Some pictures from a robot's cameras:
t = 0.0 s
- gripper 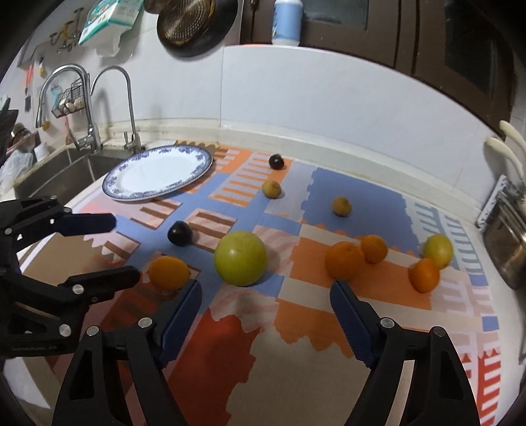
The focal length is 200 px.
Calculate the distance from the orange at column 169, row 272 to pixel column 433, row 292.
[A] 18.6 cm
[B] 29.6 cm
B
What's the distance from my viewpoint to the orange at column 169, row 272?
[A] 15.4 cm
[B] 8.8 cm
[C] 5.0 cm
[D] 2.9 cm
A
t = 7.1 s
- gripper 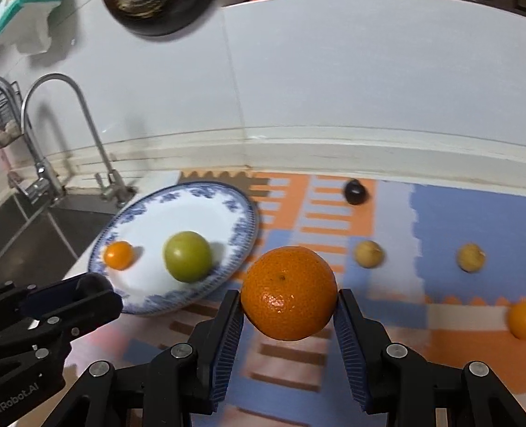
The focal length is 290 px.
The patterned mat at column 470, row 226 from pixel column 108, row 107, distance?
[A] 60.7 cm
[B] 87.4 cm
A
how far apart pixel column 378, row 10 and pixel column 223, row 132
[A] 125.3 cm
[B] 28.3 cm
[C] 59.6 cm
B
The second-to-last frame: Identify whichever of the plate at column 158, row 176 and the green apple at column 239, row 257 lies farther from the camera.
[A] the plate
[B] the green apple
A
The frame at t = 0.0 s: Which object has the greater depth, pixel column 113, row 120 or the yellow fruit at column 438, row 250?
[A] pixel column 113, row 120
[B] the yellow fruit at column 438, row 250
A
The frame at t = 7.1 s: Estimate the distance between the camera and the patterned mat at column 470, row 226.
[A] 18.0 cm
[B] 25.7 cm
B
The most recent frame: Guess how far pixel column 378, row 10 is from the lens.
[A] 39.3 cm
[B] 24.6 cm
B
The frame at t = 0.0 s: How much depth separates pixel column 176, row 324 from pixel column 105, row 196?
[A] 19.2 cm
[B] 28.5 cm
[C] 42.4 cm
A
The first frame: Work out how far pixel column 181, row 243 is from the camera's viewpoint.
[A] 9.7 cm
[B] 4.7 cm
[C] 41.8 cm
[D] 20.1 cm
D
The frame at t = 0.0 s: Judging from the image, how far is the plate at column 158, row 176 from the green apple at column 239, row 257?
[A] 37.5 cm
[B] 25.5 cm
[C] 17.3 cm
B
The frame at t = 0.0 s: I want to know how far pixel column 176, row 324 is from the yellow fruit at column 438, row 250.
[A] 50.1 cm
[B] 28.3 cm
B
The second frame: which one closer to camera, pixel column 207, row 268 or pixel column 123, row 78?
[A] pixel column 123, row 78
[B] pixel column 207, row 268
B
